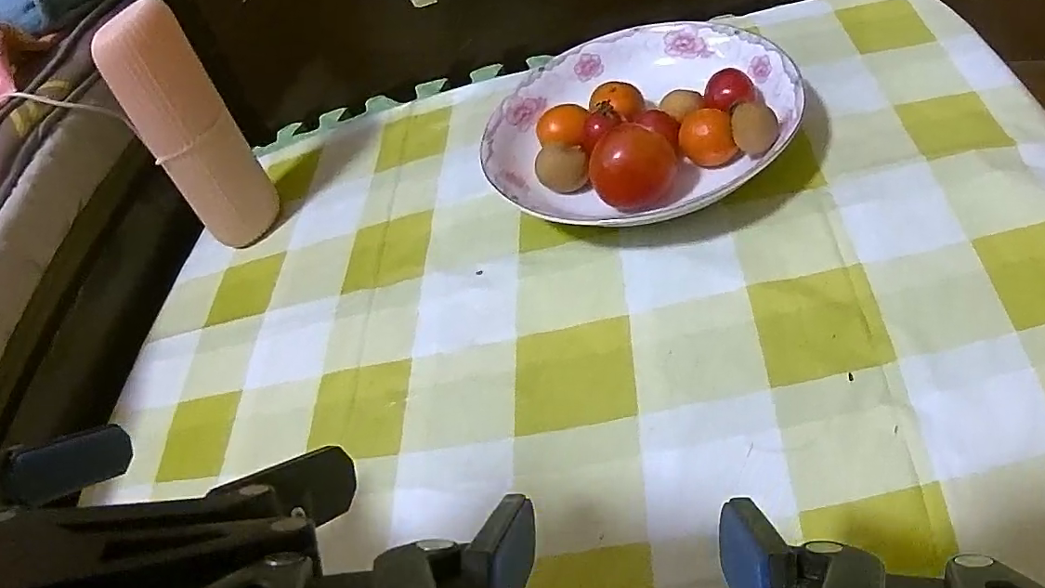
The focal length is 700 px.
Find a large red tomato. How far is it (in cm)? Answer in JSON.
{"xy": [631, 170], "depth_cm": 32.9}
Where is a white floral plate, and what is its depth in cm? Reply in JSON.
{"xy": [662, 57], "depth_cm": 41.3}
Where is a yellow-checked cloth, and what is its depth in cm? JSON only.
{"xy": [920, 342], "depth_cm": 27.5}
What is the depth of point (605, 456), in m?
0.282
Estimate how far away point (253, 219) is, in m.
0.423
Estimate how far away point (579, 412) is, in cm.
29.8
